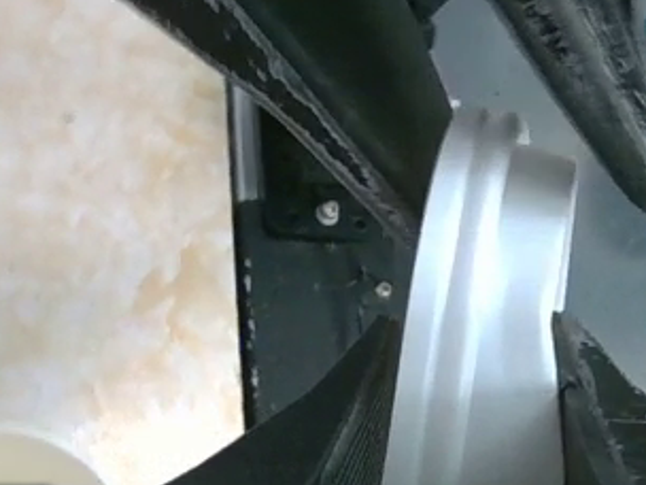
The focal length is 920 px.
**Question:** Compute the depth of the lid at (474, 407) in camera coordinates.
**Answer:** around 10.8 centimetres

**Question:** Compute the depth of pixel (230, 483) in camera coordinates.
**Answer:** around 8.3 centimetres

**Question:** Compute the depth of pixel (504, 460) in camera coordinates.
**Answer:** around 10.7 centimetres

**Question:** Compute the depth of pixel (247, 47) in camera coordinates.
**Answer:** around 12.4 centimetres

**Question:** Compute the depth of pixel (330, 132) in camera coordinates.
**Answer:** around 12.7 centimetres

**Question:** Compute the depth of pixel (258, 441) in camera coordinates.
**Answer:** around 9.5 centimetres

